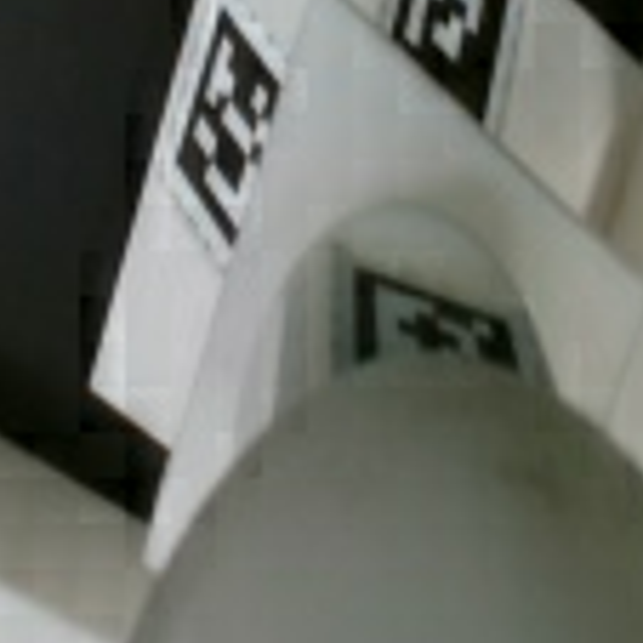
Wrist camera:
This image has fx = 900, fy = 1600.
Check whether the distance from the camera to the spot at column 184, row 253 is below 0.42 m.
yep

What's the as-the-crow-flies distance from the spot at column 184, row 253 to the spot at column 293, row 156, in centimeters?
5.9 cm

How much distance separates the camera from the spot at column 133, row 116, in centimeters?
18.6 cm

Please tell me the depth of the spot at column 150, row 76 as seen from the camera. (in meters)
0.185 m

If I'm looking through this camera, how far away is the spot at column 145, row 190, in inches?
7.2 in

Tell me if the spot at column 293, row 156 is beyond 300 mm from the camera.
nope

